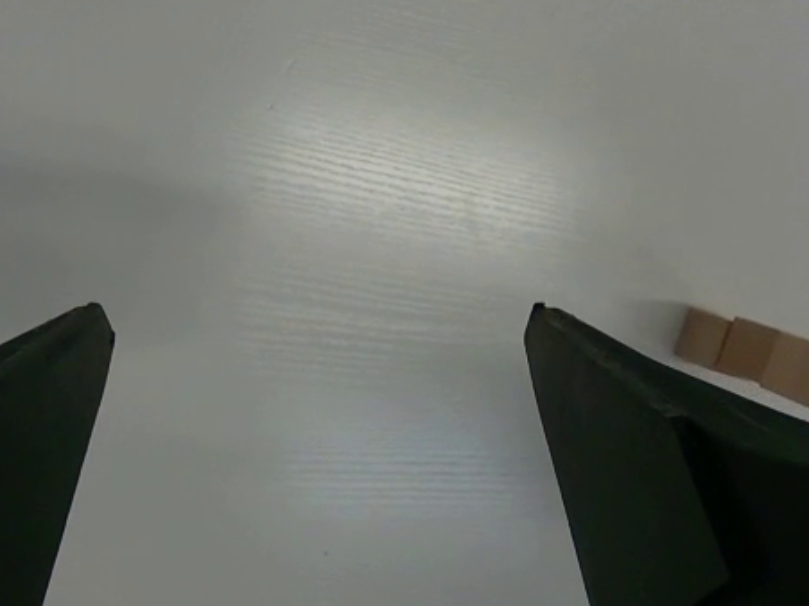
left/right distance from the fingertips to the wood block at <704, 330>
1. 210 millimeters right
2. 210 millimeters left
=> 1
What lateral offset do the fingertips have to make up to be aligned with the plain light-tan wood cube at <808, 372>?
1. 227 millimeters right
2. 227 millimeters left
=> 1
In the approach direction, what's the distance between the fingertips and the plain light-tan wood cube at <808, 372>?
1. 303 millimeters
2. 79 millimeters
3. 155 millimeters
=> 2
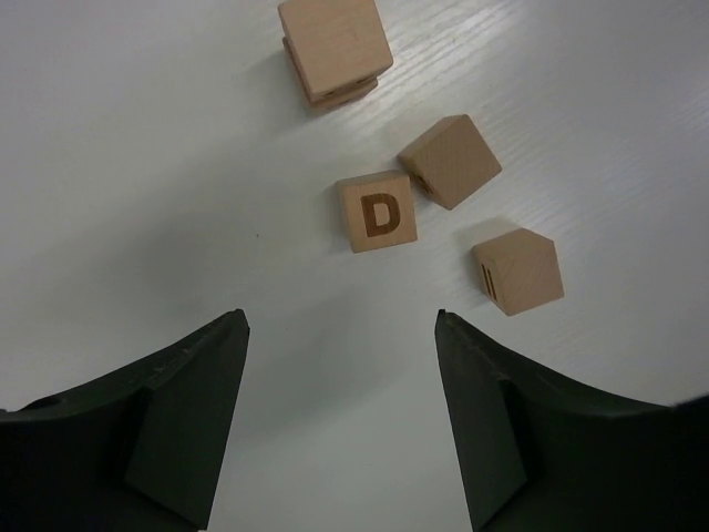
left/right distance from the fingertips to the plain light-tan wood cube at <517, 263>
1. 81 millimeters left
2. 81 millimeters right
=> 2
What lateral offset do the fingertips have to make up to be aligned with the wooden cube at <378, 200>? I need it in millimetres.
=> 16 millimeters right
In the approach direction, what's the distance between the fingertips and the wooden cube at <378, 200>?
1. 113 millimeters
2. 31 millimeters
3. 216 millimeters
4. 60 millimeters
=> 4
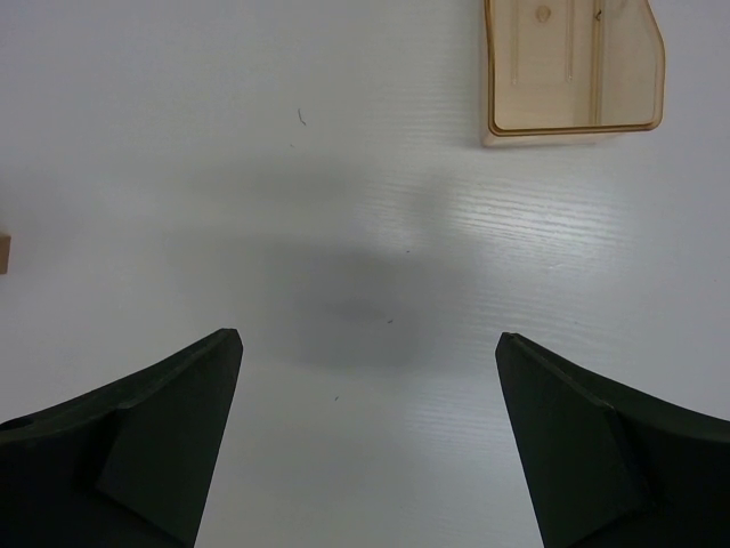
left/right distance from the fingertips to the translucent tan tray at <574, 67>
1. 125 millimeters right
2. 125 millimeters left
=> 1
What lateral offset do the fingertips have to make up to be aligned with the smaller-looking block at <3, 236>?
1. 266 millimeters left
2. 266 millimeters right
=> 1
In the approach direction, what's the distance between the fingertips and the smaller-looking block at <3, 236>?
1. 535 millimeters
2. 158 millimeters
3. 356 millimeters
4. 237 millimeters
=> 2
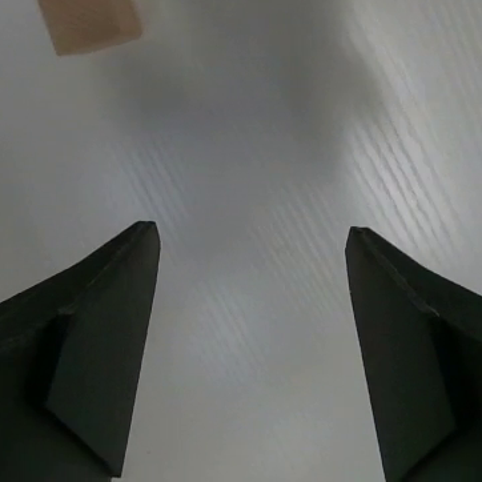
left/right distance from the fingertips to the smaller-looking block at <89, 12>
1. 64 millimeters left
2. 64 millimeters right
=> 1
In the approach direction, what's the distance between the fingertips and the smaller-looking block at <89, 12>?
1. 442 millimeters
2. 106 millimeters
3. 217 millimeters
4. 901 millimeters
=> 2
